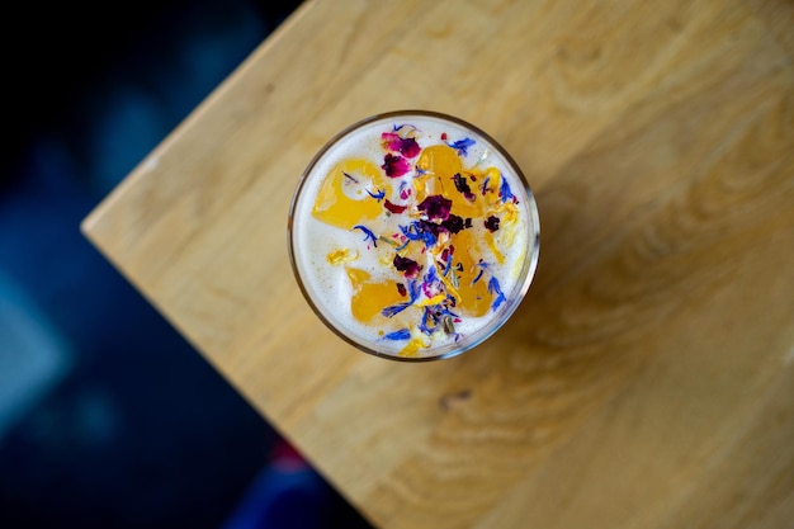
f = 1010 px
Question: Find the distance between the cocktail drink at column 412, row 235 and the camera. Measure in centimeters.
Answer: approx. 33.1 cm

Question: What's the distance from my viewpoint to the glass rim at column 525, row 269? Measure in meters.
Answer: approx. 0.340 m

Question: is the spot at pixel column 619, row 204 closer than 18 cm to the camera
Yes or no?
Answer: no

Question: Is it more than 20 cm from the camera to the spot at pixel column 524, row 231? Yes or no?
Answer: yes

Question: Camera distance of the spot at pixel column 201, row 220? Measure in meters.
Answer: approx. 0.362 m

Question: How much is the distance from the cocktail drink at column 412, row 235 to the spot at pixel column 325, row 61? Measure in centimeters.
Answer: approx. 7.4 cm

